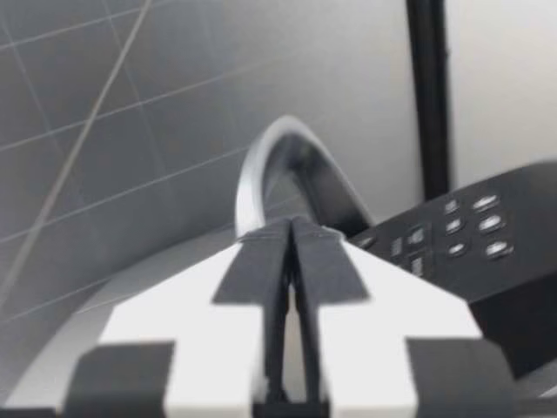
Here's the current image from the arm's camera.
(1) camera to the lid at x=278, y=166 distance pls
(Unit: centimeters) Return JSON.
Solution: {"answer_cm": 21}
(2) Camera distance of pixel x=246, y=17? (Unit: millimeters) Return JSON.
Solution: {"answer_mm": 323}
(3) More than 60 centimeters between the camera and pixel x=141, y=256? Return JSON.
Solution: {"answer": false}
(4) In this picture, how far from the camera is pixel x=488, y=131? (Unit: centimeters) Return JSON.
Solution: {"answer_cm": 43}
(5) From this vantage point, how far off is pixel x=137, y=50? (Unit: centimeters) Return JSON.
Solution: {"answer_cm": 30}
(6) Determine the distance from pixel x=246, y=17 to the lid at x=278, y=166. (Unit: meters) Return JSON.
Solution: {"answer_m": 0.15}
